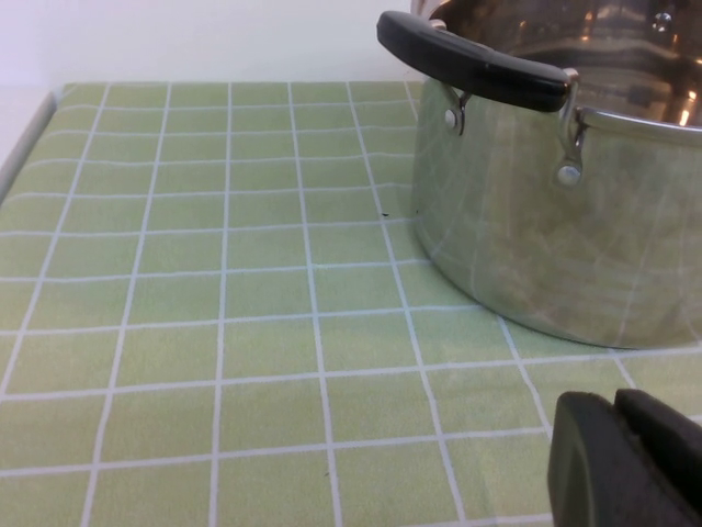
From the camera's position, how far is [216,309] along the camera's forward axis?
14.76 inches

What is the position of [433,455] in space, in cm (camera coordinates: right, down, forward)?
(4.0, 8.4, 30.4)

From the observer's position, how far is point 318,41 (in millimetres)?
592

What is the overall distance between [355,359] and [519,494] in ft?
0.342

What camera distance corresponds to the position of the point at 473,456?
11.99 inches

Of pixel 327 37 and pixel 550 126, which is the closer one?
pixel 550 126

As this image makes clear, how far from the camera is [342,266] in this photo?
0.408m

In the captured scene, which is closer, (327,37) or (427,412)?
(427,412)

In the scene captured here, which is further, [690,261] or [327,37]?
[327,37]

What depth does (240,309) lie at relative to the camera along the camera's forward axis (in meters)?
0.376

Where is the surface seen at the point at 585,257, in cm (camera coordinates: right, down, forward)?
(11.4, -0.7, 31.8)

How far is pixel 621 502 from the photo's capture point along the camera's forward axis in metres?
0.077

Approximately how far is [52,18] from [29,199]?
0.199 meters

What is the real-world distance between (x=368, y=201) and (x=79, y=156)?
0.221 metres

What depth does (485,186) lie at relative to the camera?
1.080ft

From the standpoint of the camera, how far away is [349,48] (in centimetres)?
59.9

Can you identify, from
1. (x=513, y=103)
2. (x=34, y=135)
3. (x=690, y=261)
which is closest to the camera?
(x=513, y=103)

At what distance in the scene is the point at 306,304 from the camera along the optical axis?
0.380 m

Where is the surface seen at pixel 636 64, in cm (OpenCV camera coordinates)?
(19.8, -14.2, 45.6)

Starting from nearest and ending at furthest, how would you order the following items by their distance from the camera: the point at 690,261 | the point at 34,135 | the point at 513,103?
the point at 513,103 < the point at 690,261 < the point at 34,135

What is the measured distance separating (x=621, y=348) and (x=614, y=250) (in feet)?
0.246

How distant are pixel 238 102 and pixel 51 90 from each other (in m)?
0.167

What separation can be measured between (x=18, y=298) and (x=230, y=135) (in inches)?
8.64
